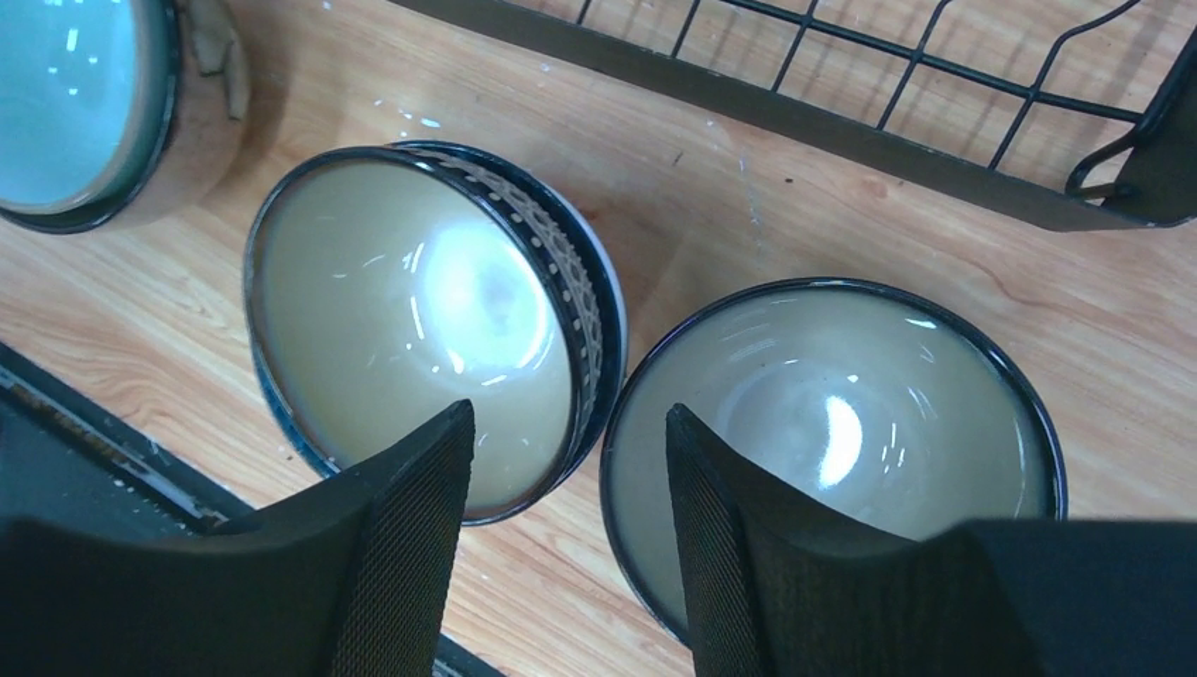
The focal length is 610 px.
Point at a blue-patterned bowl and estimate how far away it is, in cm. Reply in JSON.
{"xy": [411, 325], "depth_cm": 20.9}
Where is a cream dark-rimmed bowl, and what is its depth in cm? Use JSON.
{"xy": [863, 409], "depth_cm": 20.0}
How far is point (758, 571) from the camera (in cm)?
6.7
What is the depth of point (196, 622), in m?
0.05
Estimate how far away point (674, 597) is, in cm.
19.0
